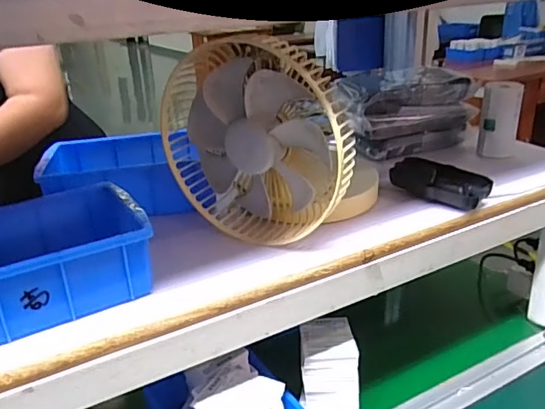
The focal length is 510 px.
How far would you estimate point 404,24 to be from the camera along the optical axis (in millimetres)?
830

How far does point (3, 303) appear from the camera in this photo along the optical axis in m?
0.371

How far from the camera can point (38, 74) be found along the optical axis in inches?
32.44

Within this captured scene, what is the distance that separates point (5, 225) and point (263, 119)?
0.836 feet

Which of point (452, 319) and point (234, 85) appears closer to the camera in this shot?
point (234, 85)

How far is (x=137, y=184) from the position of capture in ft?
1.842

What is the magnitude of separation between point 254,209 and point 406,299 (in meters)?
0.589

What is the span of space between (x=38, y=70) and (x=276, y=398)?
2.131ft

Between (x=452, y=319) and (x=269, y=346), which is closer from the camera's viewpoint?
(x=269, y=346)

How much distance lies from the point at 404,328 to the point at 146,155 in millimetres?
647

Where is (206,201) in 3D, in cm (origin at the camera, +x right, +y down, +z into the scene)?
(-7.0, -0.3, 54.0)

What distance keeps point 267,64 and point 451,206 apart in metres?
0.250

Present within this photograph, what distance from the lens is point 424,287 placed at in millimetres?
986

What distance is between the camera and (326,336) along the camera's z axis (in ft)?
1.804

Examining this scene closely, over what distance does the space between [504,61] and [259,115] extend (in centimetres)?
254.0

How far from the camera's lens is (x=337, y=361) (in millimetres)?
531

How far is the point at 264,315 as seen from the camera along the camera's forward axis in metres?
0.457

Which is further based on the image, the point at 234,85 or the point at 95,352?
the point at 234,85

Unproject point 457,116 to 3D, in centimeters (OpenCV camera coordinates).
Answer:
(25.9, -12.4, 71.6)

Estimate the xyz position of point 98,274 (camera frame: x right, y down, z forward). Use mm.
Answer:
(-138, 55, 403)

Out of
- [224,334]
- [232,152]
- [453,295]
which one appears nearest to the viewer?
[224,334]

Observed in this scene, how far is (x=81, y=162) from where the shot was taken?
644 millimetres

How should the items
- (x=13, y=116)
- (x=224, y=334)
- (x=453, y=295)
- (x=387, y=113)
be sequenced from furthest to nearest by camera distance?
(x=453, y=295), (x=13, y=116), (x=387, y=113), (x=224, y=334)
